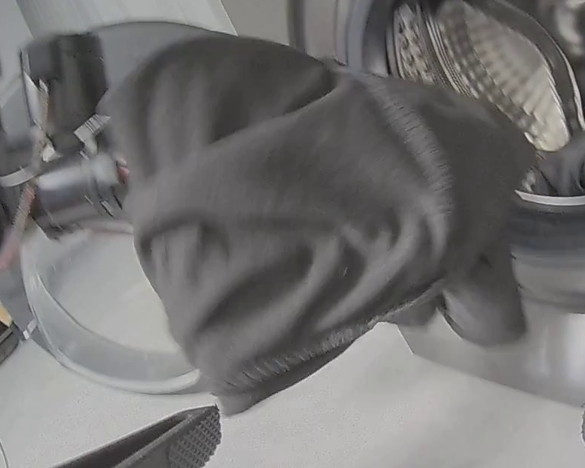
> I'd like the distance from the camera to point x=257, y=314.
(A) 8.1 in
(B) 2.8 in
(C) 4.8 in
(C)
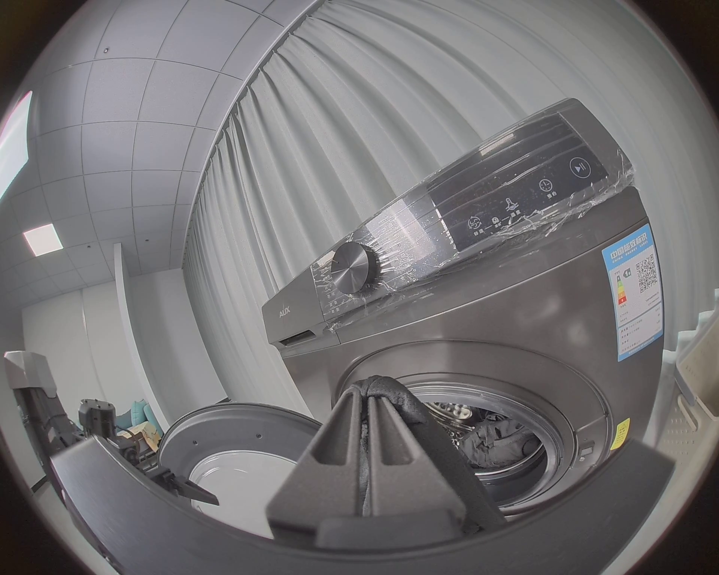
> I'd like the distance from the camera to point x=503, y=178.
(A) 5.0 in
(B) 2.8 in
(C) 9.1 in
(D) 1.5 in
(A)
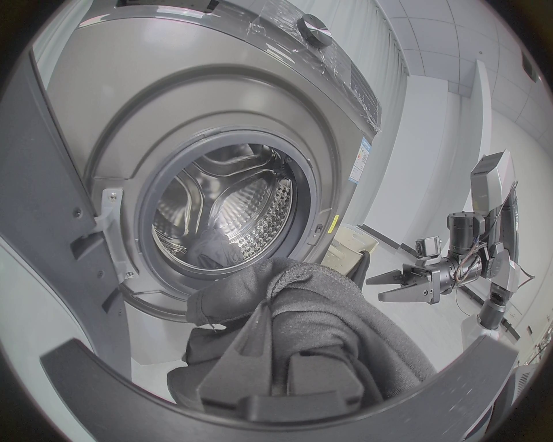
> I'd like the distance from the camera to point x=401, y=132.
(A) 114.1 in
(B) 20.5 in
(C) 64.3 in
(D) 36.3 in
(C)
